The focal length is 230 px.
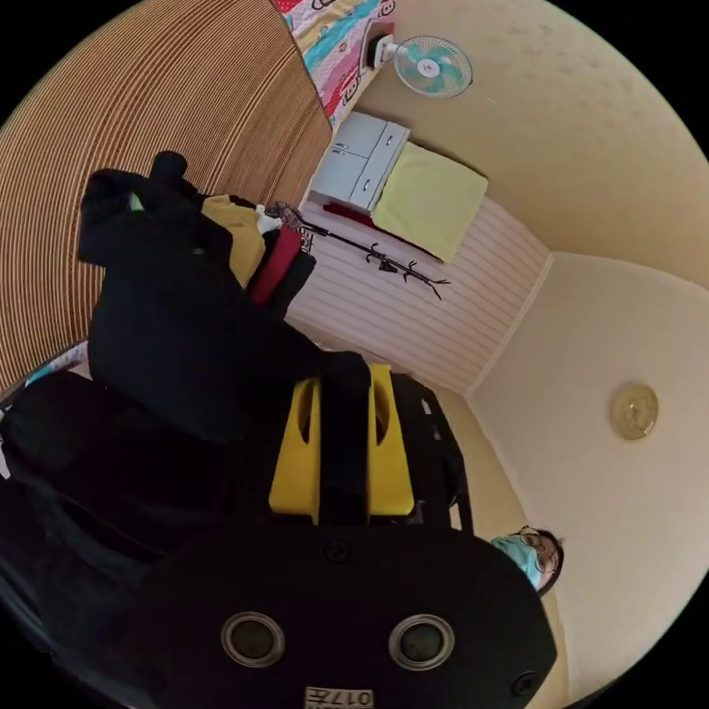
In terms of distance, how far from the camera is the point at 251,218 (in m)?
0.422

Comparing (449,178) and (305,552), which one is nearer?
(305,552)

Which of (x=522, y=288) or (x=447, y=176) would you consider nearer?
(x=447, y=176)

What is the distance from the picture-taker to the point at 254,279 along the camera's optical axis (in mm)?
502

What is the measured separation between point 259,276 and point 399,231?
6.147ft

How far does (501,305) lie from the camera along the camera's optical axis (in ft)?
8.387

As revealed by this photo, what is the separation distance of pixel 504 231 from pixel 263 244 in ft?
9.298

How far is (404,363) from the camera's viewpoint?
2.825 m

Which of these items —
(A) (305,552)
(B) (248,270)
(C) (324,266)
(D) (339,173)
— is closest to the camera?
(A) (305,552)

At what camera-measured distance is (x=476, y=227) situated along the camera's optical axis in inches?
85.44

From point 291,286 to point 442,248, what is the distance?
1946mm

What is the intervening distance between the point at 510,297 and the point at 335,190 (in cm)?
234.3

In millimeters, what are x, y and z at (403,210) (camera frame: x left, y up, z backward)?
(-454, 1317, -1892)

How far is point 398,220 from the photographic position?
6.354ft

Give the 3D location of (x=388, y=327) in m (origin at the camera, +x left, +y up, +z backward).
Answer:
(-0.391, 0.309, -2.630)

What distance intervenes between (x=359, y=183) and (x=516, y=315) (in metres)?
2.444

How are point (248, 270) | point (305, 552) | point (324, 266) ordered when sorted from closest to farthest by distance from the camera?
1. point (305, 552)
2. point (248, 270)
3. point (324, 266)

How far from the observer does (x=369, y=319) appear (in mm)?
2584

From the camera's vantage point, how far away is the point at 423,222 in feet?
6.341

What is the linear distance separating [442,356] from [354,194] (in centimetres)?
206.8

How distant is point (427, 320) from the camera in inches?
102.78

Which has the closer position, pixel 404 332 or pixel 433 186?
pixel 433 186

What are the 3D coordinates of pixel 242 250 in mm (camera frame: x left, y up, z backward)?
(222, 211, -410)
